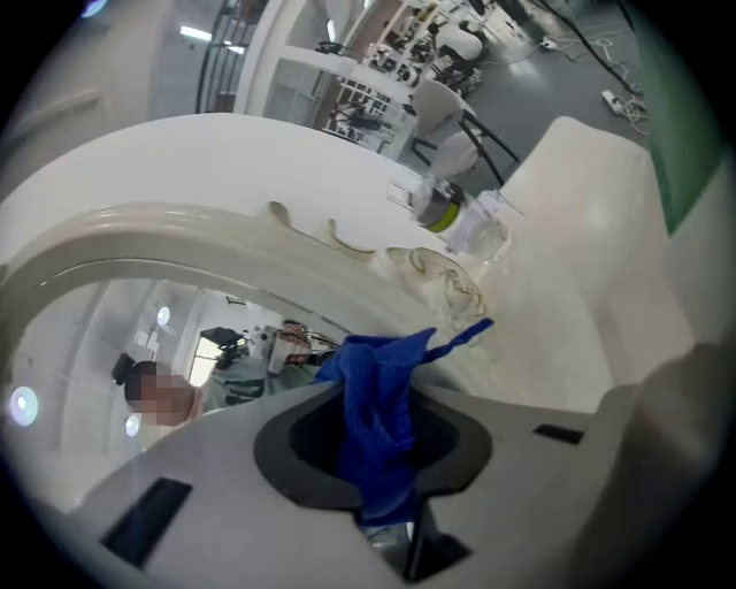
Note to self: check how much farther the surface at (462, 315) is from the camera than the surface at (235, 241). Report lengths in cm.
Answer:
7.9 cm.
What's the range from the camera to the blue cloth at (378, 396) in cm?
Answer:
8.3 cm.
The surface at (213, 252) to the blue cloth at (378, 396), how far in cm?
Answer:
13.9 cm.
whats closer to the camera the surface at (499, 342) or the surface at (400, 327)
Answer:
The surface at (400, 327).
